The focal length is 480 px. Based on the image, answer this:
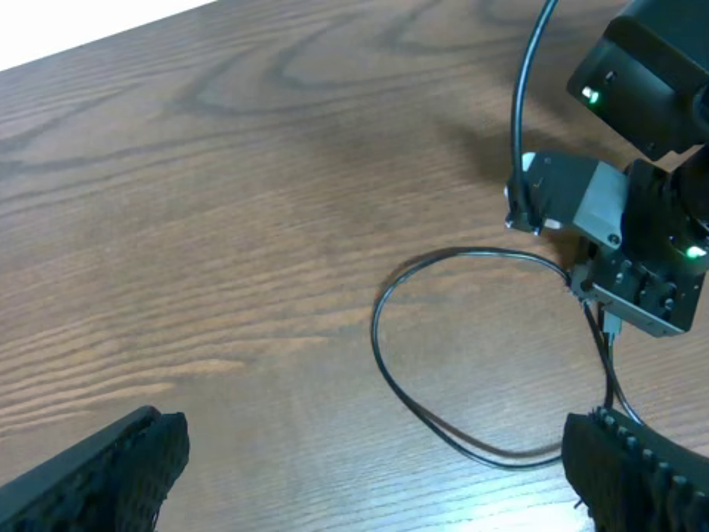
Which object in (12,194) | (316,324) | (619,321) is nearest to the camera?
(619,321)

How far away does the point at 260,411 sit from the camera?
1.302 ft

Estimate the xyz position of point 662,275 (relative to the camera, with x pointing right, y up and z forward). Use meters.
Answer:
(0.184, -0.006, 0.276)

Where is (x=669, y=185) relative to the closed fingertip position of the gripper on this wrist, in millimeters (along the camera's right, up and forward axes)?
(169, 78, 158)

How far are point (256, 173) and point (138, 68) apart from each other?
16.8 centimetres

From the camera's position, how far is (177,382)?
1.345 ft

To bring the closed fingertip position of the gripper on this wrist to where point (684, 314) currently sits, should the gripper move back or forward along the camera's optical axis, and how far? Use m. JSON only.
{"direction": "forward", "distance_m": 0.178}

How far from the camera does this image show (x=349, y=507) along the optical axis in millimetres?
374

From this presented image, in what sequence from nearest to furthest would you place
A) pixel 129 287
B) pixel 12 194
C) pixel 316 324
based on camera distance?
1. pixel 316 324
2. pixel 129 287
3. pixel 12 194

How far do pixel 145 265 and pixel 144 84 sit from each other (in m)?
0.179

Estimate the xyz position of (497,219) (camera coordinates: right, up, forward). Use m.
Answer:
(0.122, 0.040, 0.403)

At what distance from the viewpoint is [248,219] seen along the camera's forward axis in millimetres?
430

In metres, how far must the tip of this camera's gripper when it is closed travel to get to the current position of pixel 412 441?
0.305

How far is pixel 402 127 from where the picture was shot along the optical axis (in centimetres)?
43.0

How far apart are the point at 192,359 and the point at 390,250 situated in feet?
0.628

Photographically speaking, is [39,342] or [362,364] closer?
[362,364]

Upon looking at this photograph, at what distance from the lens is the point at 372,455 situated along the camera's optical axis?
0.379 m

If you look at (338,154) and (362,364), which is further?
(338,154)

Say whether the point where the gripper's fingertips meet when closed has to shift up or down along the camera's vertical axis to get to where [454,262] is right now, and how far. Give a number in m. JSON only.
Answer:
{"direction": "up", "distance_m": 0.037}

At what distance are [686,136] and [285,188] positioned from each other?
12.14 inches

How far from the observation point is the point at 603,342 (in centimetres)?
37.3

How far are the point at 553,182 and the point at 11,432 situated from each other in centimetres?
47.6

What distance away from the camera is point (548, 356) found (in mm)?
377

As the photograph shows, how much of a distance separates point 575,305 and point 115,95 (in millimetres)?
464

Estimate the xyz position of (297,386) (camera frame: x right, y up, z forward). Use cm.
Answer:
(-4.6, -9.9, 39.7)

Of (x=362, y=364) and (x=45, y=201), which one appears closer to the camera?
(x=362, y=364)

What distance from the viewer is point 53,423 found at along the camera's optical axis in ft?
1.365
